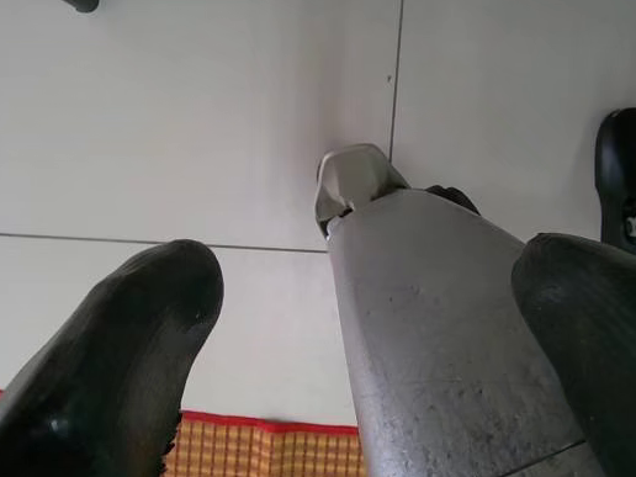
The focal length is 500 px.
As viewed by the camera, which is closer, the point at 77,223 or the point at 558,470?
the point at 558,470

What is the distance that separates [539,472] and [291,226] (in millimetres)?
566

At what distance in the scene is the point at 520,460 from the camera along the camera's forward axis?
3.36 inches

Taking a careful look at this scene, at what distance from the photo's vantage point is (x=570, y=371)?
82mm

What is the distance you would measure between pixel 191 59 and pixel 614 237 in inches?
21.87

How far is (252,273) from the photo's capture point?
66.5 centimetres

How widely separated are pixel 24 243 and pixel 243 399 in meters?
0.36

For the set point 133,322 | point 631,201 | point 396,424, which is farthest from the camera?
point 631,201

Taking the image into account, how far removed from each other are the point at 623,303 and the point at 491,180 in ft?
1.91

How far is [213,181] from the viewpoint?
638 millimetres

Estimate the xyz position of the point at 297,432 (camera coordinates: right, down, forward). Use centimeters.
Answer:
(-2.8, 27.1, 70.8)

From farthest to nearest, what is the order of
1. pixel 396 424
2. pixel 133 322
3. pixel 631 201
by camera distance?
pixel 631 201 > pixel 396 424 > pixel 133 322

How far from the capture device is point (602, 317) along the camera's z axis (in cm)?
7.4

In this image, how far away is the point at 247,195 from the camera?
25.18 inches

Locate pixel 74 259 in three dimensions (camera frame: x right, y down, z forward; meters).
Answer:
(-0.319, 0.028, 0.667)

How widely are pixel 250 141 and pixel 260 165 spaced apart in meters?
0.03

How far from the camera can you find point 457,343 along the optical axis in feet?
0.38

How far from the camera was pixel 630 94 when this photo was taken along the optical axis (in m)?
0.60

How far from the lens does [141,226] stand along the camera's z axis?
2.142 ft

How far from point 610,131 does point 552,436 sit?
0.63 m

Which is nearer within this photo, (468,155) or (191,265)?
(191,265)

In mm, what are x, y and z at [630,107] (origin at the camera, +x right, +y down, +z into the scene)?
(376, -157, 595)

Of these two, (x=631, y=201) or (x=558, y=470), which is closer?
(x=558, y=470)
